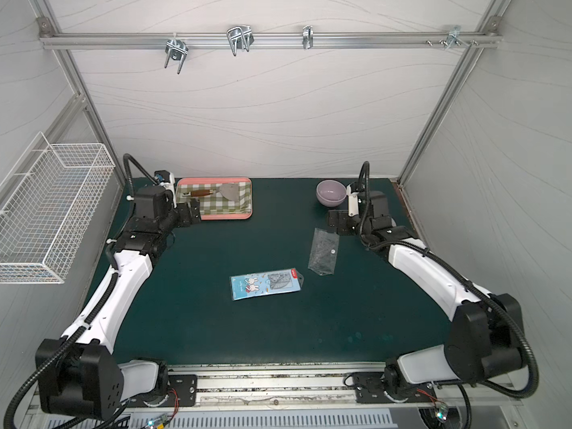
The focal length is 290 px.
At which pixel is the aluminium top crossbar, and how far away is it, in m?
(47, 40), 0.781 m
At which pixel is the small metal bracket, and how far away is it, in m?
(308, 41), 0.794 m
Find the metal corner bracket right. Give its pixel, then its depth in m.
(454, 33), 0.778 m
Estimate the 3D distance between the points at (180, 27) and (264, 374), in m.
0.972
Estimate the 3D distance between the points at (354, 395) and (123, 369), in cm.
57.5
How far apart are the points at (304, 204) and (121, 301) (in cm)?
84.9
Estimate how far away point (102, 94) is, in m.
0.964
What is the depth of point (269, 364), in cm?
81.9
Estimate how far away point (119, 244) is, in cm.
56.2
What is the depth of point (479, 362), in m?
0.431
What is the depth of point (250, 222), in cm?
111.0
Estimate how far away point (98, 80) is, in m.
0.930
